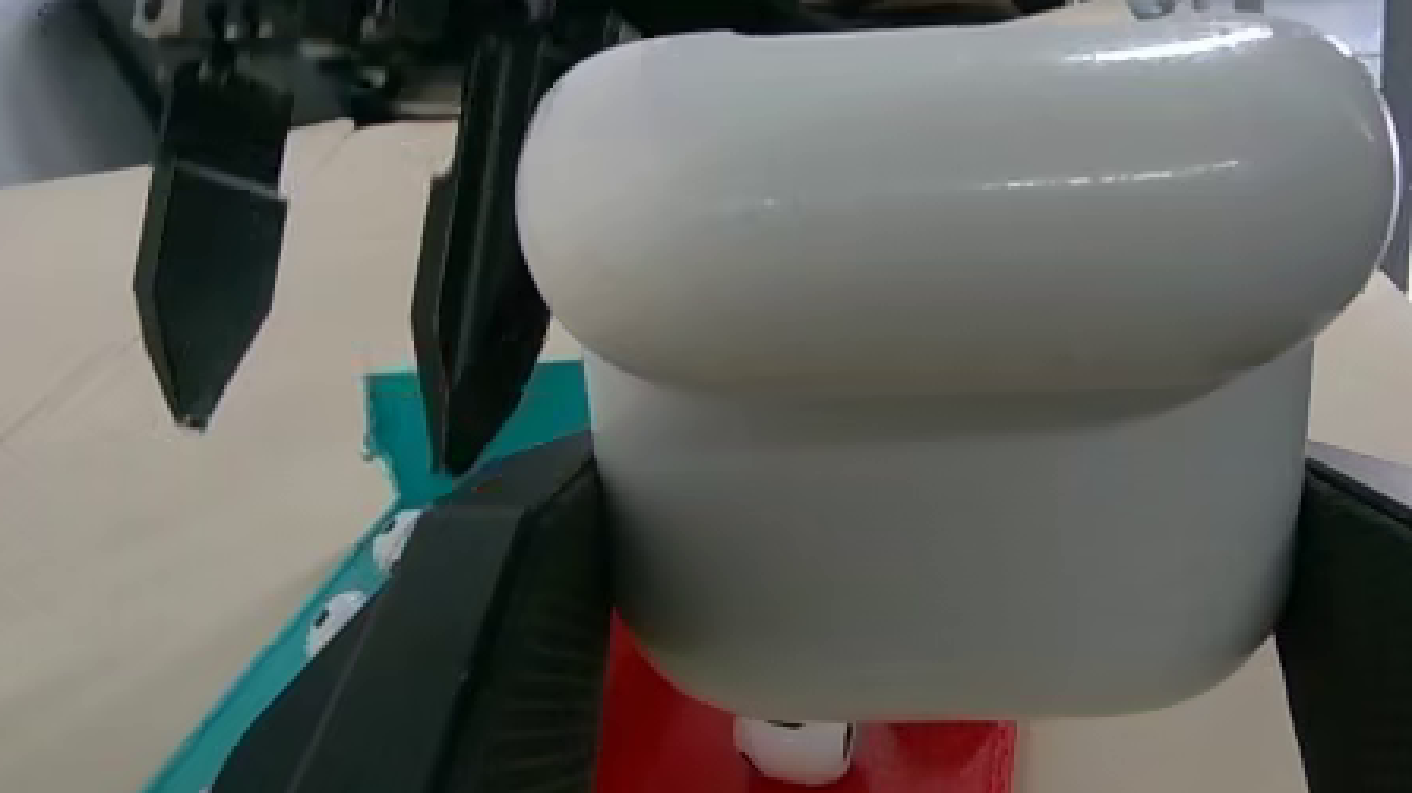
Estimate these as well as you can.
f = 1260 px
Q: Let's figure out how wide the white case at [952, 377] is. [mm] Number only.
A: 48
